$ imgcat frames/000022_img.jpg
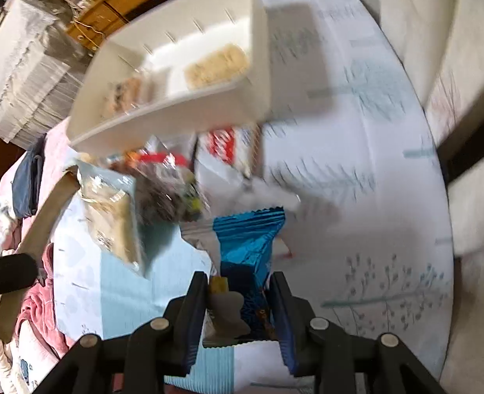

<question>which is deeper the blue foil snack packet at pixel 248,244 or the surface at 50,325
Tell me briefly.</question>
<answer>the surface at 50,325</answer>
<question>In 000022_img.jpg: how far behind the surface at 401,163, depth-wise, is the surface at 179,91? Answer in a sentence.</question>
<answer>Depth difference is 13.6 cm.</answer>
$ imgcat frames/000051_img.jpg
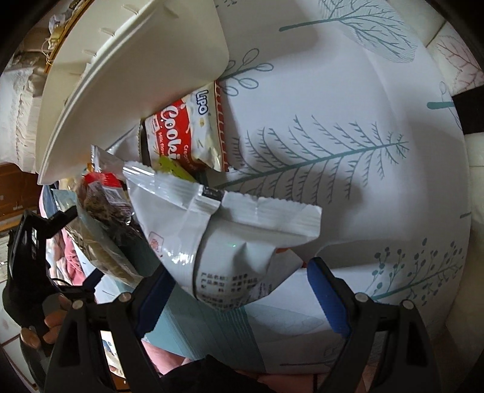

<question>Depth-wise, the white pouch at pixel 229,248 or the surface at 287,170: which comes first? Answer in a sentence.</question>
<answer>The closer one is the white pouch at pixel 229,248.</answer>
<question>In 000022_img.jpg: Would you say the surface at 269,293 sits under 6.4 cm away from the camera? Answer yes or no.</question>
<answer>no</answer>
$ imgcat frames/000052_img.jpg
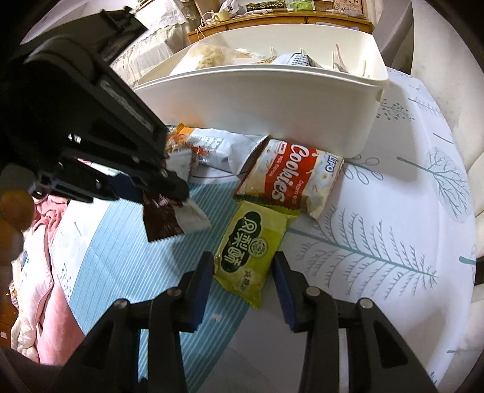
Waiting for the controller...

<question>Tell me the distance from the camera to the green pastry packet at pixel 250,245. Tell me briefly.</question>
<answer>Close to 12.1 cm.</answer>
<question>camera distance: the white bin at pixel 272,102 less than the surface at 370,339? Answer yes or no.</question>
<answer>no</answer>
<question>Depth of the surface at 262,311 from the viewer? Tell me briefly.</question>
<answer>11.7 cm from the camera.</answer>
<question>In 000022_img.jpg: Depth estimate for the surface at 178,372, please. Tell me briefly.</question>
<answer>Estimated at 5.9 cm.</answer>
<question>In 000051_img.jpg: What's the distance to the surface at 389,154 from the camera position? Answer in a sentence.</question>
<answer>That's 8.9 cm.</answer>
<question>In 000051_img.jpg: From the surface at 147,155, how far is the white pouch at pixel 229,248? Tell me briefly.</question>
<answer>Roughly 12.6 cm.</answer>
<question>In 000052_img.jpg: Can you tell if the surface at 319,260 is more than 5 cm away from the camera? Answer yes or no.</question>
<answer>yes</answer>
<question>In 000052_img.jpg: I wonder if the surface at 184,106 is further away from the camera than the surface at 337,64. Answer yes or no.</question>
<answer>yes</answer>
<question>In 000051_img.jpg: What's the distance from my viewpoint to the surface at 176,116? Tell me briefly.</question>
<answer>11.9 cm.</answer>
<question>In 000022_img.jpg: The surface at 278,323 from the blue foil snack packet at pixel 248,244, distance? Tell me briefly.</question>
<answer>Around 3.9 cm, point to point.</answer>
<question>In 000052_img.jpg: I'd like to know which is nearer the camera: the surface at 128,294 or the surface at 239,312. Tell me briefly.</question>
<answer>Closer: the surface at 239,312</answer>
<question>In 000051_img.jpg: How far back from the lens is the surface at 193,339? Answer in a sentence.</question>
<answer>I'd say 19.4 cm.</answer>
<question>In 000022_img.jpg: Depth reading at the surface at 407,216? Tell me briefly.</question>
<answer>Estimated at 19.8 cm.</answer>
